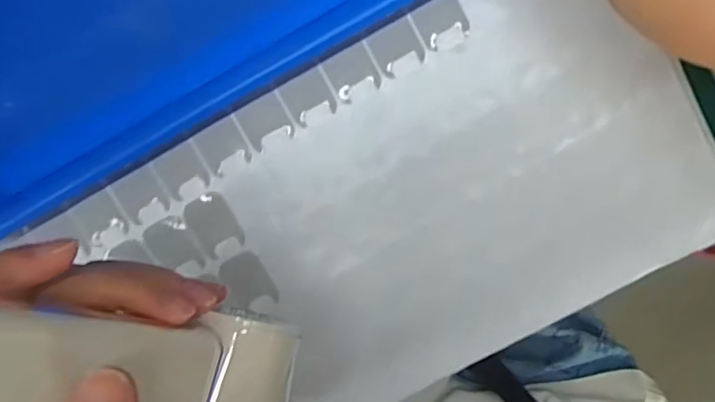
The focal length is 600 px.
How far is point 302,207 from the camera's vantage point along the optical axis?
0.336 meters

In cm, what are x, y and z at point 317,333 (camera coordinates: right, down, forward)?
(-2.2, 7.4, 33.8)

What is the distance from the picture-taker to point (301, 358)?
1.110 feet

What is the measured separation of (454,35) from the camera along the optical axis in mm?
317

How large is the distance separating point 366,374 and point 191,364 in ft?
0.380

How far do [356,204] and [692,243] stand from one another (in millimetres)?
183

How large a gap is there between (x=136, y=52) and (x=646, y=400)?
0.556 m

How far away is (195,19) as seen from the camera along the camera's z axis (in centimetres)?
64.4

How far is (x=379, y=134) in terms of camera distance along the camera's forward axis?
32.6cm

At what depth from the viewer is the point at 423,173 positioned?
1.072 feet

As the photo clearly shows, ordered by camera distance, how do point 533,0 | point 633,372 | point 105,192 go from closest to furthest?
point 533,0 → point 105,192 → point 633,372

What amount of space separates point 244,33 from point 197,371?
20.17 inches

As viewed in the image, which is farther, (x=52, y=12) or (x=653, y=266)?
(x=52, y=12)

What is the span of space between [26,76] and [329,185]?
30.6 centimetres

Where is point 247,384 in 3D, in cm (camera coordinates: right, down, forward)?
(-4.8, 8.0, 26.5)

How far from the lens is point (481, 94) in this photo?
1.043 ft

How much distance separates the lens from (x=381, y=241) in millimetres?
334

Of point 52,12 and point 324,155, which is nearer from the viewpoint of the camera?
point 324,155

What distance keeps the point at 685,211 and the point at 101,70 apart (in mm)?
491

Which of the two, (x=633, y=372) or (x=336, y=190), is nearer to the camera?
(x=336, y=190)

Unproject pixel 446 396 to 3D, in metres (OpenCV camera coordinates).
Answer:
(0.077, 0.168, 0.507)

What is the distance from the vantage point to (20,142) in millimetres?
501

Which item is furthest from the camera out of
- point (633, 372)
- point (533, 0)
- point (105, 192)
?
point (633, 372)
